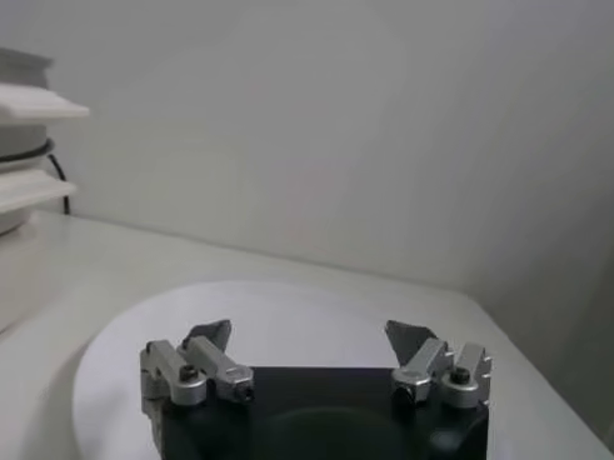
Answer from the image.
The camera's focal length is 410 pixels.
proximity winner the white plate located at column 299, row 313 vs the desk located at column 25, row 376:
desk
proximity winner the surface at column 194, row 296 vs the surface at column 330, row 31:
surface at column 194, row 296
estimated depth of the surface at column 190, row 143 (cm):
57.0
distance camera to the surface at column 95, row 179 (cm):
58.6
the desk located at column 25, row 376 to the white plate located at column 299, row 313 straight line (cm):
24.7
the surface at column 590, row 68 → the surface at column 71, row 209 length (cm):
74.0
